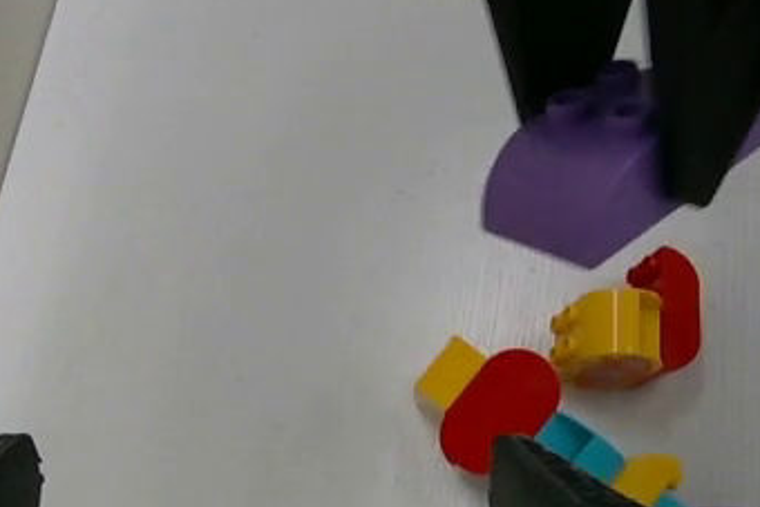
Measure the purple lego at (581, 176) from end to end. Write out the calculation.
Physical span ≈ 3.8 cm
Endpoints: (502, 233), (653, 125)
Apparent span = √((653 - 502)² + (233 - 125)²) = 186 px
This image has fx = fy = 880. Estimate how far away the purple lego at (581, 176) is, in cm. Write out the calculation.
Depth = focal length × physical span / apparent span = 880 × 3.8 / 186 = 18.0 cm
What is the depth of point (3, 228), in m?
0.597
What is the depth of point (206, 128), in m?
0.569
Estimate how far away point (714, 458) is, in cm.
41.6
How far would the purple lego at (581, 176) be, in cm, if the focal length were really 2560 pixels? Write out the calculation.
Depth = focal length × physical span / apparent span = 2560 × 3.8 / 186 = 52.3 cm
